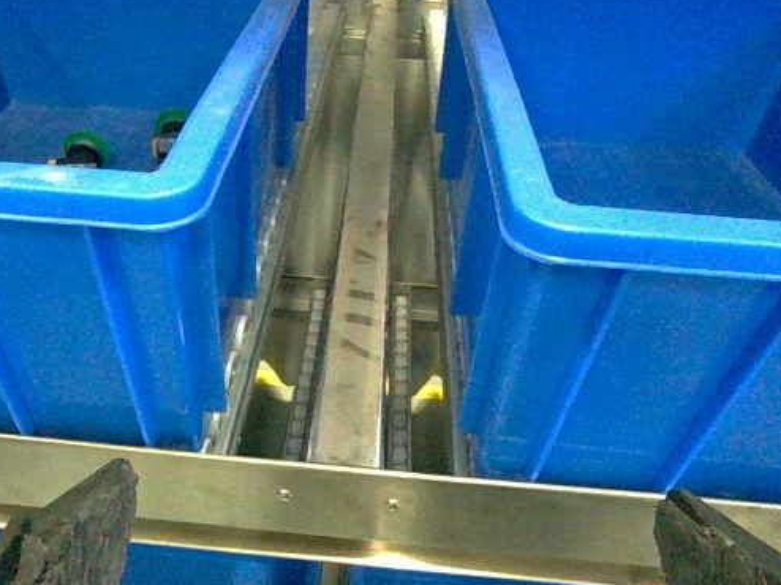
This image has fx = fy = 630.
Robot, is the bin near (644, 335) under 3 in from your finger tips?

no

